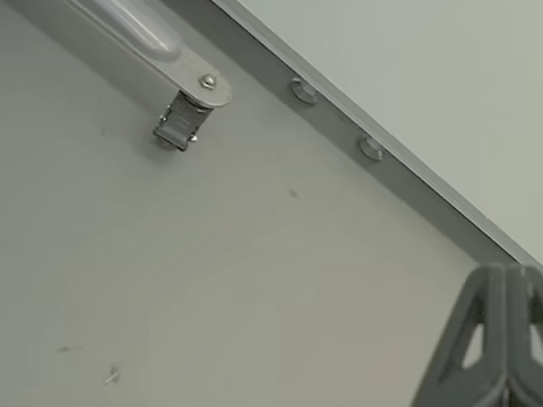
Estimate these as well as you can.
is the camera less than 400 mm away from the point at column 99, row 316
No.
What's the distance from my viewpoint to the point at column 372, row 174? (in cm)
80.5
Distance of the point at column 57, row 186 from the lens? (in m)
0.611
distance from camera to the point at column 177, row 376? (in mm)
562
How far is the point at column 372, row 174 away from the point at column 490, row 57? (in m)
0.235
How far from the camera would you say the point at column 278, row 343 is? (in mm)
619
